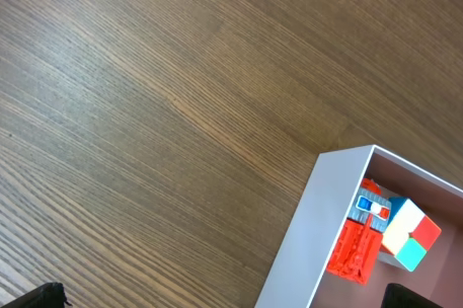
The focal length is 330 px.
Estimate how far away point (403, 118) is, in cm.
35.7
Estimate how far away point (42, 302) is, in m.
0.083
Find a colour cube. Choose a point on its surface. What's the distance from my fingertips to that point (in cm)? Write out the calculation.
Where the fingertips would meet: at (222, 299), depth ≈ 9.5 cm
Colour cube: at (410, 234), depth ≈ 30.3 cm
Ahead = object depth - fingertip depth = 30.3 - 9.5 = 20.8 cm
Right of the fingertips ≈ 17.3 cm
Down from the fingertips ≈ 1.4 cm
Straight-line distance = sqrt(ahead^2 + right^2 + down^2) = sqrt(20.8^2 + 17.3^2 + 1.4^2) = 27.1 cm
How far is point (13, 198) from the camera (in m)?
0.289
